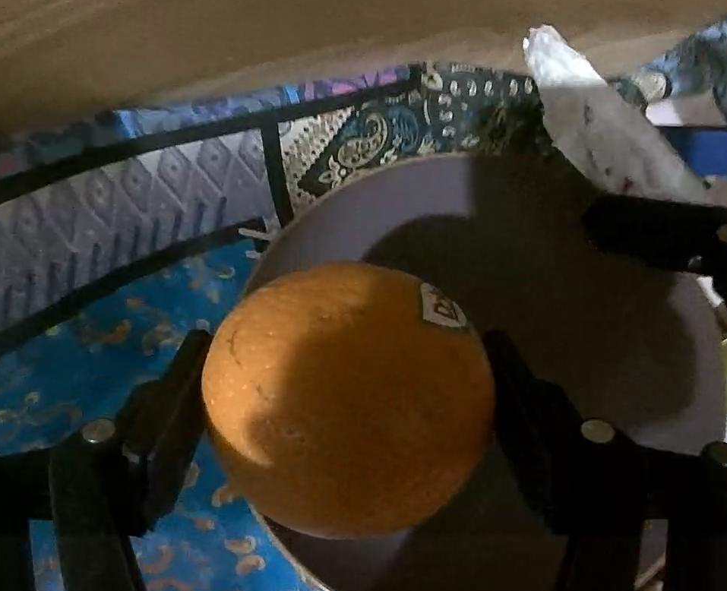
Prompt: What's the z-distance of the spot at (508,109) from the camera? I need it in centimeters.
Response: I'd say 21.3 cm.

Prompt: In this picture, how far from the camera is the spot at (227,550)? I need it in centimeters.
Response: Close to 14.0 cm.

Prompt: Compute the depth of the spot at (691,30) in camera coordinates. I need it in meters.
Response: About 0.239 m.

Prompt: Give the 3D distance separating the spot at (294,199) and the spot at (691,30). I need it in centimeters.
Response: About 31.3 cm.

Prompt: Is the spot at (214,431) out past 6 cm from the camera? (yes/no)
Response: Yes.

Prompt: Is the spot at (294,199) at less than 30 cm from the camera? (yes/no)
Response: Yes.

